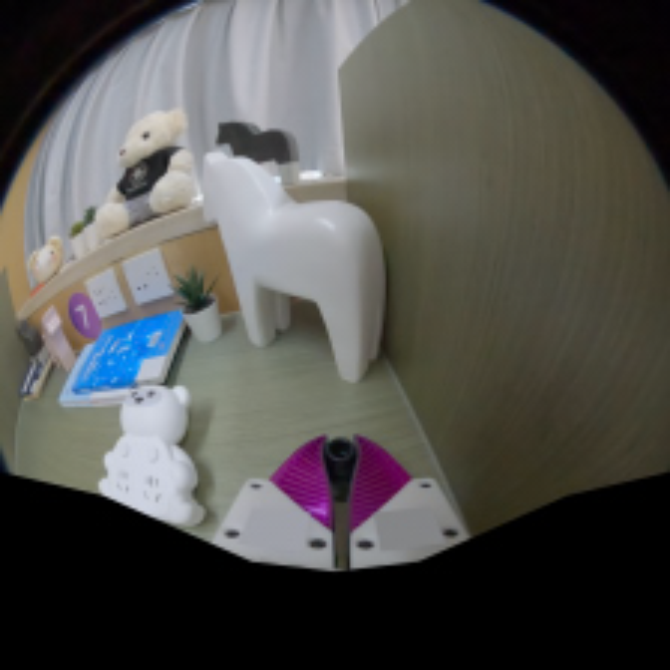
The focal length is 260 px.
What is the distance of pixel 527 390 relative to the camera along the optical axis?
0.321 ft

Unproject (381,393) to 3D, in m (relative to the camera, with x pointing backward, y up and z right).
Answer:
(-0.281, -0.065, 0.051)

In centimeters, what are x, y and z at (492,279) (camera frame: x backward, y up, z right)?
(-11.4, 2.8, 8.0)

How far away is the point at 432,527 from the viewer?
2.50 inches

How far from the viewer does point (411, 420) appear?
0.819 feet

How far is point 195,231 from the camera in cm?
33.2

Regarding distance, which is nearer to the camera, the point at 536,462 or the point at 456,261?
the point at 536,462

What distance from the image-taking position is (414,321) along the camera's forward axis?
22.1 cm

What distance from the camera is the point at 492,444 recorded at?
0.420ft

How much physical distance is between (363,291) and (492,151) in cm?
15.9

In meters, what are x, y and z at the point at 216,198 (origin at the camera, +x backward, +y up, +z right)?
(-0.247, 0.154, -0.135)

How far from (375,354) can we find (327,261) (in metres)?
0.138

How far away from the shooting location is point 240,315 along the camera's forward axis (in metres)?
0.423

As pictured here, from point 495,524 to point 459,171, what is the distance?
22.5 centimetres

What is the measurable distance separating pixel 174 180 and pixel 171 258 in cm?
12.9

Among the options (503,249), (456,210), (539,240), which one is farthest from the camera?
(456,210)

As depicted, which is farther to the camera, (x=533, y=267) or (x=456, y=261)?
(x=456, y=261)

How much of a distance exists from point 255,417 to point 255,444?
34 millimetres

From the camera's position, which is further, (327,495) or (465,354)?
(465,354)

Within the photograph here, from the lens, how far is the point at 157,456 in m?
0.176

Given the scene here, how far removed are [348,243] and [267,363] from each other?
19.6cm

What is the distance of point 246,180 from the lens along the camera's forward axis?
223mm

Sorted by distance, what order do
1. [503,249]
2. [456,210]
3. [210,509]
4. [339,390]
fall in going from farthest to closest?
[339,390] > [210,509] > [456,210] > [503,249]
